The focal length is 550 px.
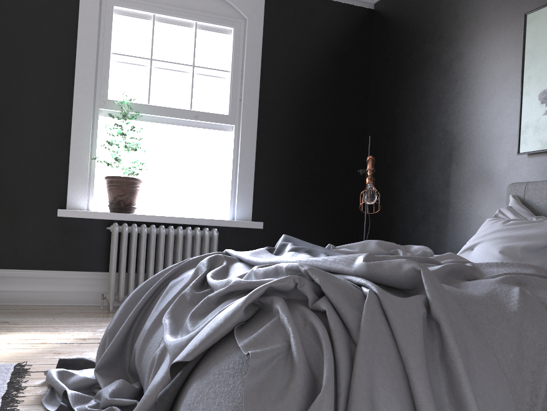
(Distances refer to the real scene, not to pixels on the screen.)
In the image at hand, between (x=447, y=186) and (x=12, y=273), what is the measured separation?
408 cm

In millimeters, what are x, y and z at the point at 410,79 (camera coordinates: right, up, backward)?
(1400, 1288, -5736)

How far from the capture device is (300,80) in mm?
6177

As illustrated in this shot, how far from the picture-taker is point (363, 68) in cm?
647

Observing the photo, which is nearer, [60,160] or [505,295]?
[505,295]

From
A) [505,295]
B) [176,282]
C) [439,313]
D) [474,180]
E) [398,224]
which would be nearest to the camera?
[439,313]

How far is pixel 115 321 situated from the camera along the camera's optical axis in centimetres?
284

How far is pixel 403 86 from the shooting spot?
5840mm

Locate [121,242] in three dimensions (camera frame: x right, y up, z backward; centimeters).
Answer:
(-146, -35, -524)

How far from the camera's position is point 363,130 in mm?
6457

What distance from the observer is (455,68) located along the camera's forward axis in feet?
16.7

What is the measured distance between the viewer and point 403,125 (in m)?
5.80

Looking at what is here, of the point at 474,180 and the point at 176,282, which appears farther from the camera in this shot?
the point at 474,180

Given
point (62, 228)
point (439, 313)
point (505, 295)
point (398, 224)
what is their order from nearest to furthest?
point (439, 313), point (505, 295), point (62, 228), point (398, 224)

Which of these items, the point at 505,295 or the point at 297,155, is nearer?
the point at 505,295

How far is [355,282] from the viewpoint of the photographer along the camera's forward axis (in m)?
1.85

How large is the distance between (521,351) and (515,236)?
1719 millimetres

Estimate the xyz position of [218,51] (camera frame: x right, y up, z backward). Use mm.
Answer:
(-569, 1589, -5750)

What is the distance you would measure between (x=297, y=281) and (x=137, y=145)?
403 centimetres

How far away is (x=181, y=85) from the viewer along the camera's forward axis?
5604 millimetres

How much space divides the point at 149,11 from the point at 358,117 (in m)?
2.56

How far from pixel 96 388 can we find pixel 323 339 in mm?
1518

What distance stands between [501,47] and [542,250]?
2.00 m
